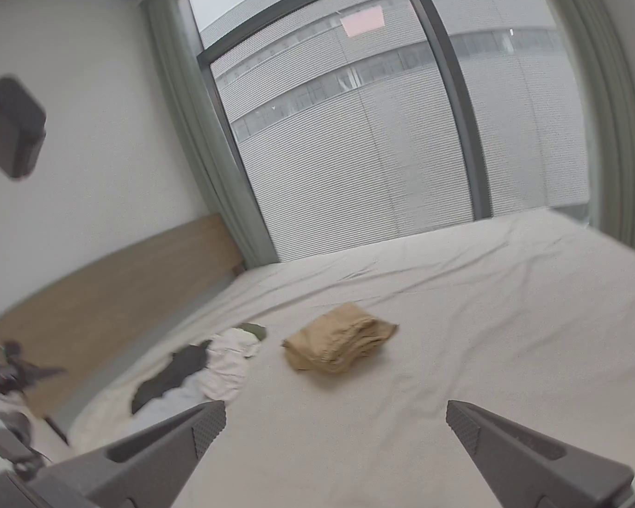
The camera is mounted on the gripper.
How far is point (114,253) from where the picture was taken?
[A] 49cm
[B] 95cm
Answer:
B
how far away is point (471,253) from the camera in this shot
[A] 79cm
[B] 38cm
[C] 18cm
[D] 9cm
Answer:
A
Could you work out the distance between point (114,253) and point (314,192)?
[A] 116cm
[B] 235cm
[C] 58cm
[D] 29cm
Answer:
A
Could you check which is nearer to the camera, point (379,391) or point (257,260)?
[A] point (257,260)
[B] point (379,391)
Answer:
B
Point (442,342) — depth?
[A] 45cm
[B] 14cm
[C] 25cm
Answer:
A
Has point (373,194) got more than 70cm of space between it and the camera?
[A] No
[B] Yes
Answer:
B
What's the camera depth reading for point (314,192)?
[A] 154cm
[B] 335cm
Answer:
A
